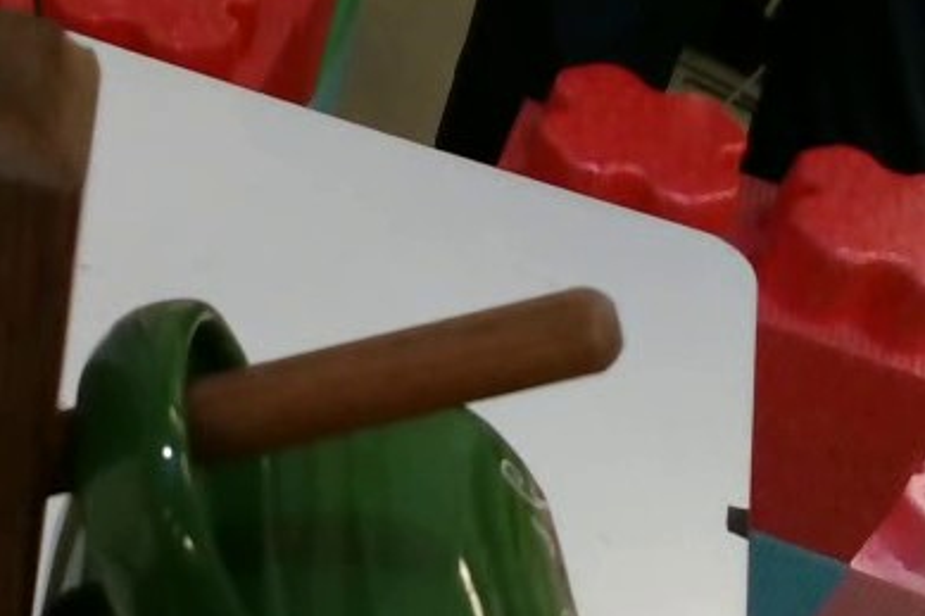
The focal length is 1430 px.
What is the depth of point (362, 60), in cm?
185.3
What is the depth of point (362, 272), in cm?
63.6
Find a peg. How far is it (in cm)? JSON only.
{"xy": [398, 376], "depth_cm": 14.6}
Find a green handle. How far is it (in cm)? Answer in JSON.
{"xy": [165, 498], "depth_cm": 14.6}
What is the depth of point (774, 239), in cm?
81.5
